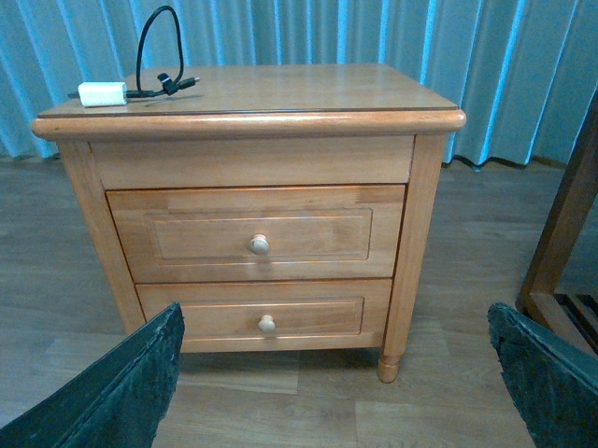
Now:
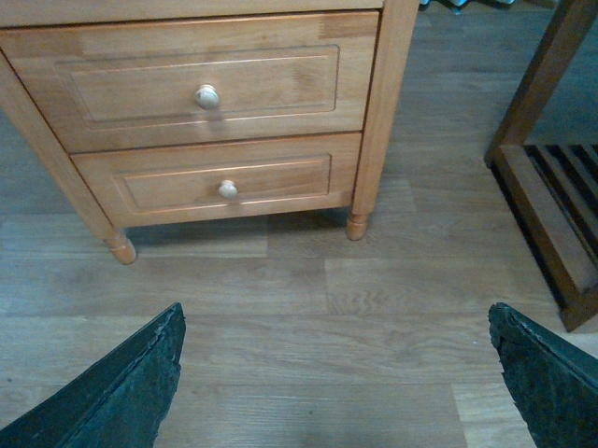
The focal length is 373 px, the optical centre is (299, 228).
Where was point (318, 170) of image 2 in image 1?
[351, 310]
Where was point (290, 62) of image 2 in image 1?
[330, 219]
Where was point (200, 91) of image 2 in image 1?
[254, 239]
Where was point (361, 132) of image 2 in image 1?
[391, 278]
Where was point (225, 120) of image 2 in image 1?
[272, 263]
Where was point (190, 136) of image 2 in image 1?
[239, 275]
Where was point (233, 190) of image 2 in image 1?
[271, 325]
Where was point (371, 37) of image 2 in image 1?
[399, 203]
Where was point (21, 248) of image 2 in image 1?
[65, 366]
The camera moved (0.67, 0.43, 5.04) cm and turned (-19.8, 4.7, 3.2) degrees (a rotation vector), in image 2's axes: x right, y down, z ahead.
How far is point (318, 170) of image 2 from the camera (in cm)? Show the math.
In image 1: (351, 310)
Lens distortion: small
With the camera's turn undone = (351, 310) rotated by (19.8, -4.7, -3.2) degrees = (320, 177)
Shift in y = 177 − 170 = 7 px, too small to triangulate
Estimated depth ≈ 52.3 cm
